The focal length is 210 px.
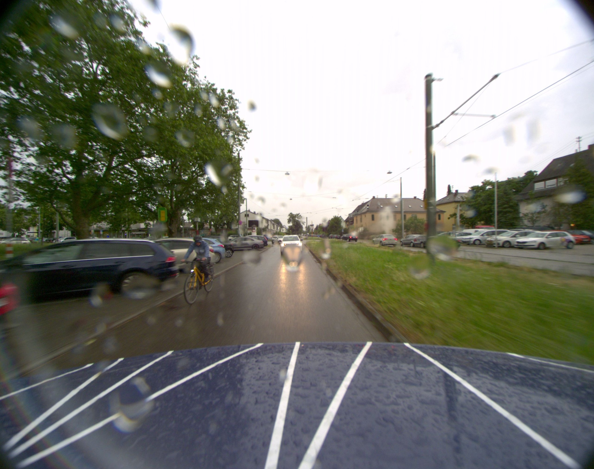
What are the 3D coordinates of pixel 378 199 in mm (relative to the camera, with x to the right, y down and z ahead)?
(21845, -9275, 56464)

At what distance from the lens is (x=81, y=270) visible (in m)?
5.05

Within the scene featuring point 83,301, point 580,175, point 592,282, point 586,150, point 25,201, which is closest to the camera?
point 83,301

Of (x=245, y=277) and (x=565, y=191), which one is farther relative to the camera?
(x=565, y=191)

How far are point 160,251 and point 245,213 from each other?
2568 inches

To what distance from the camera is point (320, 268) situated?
32.2 feet

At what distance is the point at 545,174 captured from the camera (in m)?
34.6

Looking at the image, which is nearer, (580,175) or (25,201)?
(25,201)

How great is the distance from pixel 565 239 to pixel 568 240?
1.20 ft

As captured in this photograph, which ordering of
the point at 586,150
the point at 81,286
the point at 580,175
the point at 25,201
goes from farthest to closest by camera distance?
1. the point at 586,150
2. the point at 580,175
3. the point at 25,201
4. the point at 81,286

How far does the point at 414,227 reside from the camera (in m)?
52.6

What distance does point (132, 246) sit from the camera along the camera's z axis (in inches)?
230

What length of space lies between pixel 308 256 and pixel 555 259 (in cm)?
1493

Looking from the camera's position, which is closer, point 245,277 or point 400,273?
point 400,273

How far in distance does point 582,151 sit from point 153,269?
56685 millimetres

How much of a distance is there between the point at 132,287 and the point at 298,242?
476 inches

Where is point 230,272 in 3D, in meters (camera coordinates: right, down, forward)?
(-3.12, 1.81, 10.03)

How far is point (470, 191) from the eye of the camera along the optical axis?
42123mm

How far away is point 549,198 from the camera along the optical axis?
31661mm

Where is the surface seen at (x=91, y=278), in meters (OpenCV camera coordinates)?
(-4.92, 1.06, 5.12)

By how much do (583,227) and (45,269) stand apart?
4608cm

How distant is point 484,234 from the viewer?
22587mm

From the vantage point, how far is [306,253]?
16.9 m
